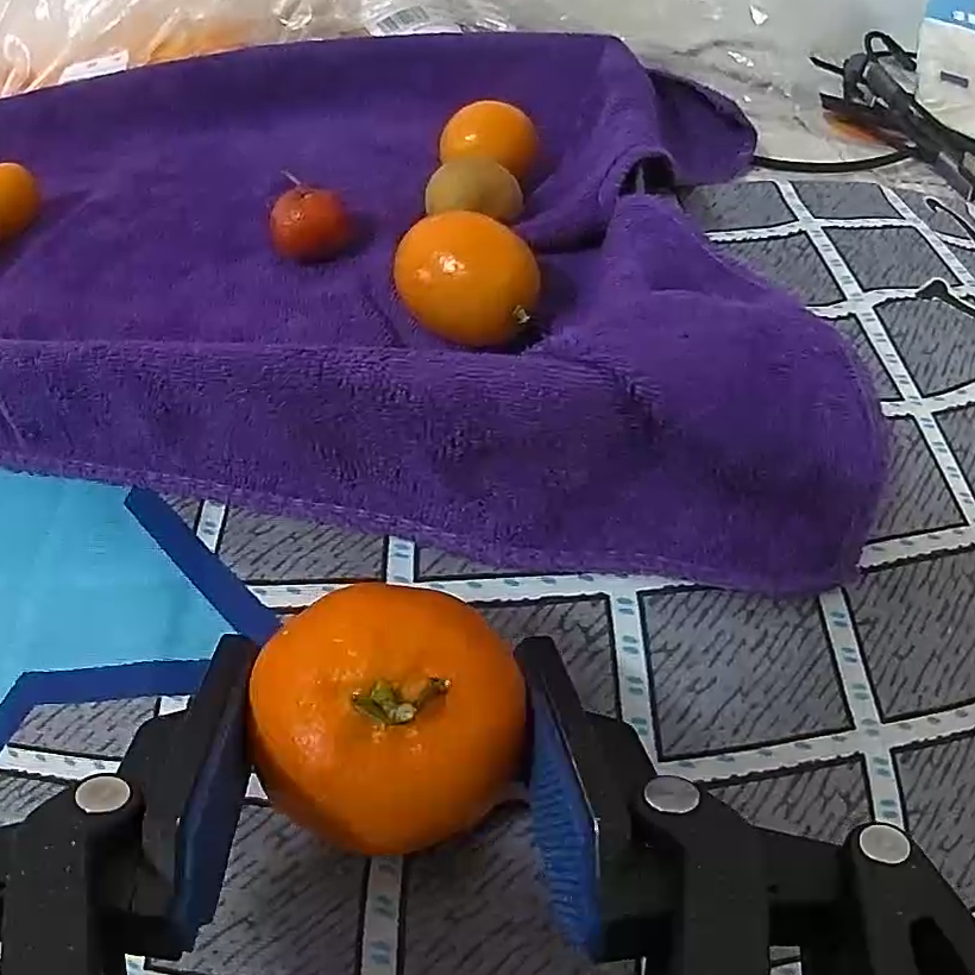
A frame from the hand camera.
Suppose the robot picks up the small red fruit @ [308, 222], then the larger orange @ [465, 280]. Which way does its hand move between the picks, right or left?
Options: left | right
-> right
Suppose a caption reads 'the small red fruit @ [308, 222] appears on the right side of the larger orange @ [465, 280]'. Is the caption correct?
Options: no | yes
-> no
